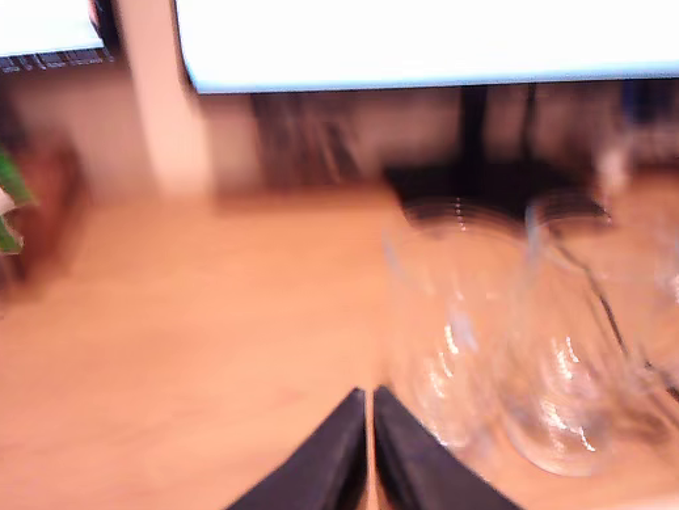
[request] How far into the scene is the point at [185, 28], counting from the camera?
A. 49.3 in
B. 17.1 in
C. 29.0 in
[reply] B
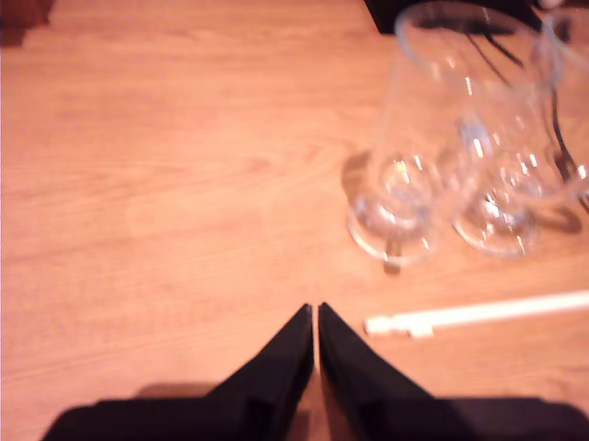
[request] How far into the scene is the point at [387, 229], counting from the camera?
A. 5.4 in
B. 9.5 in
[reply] B
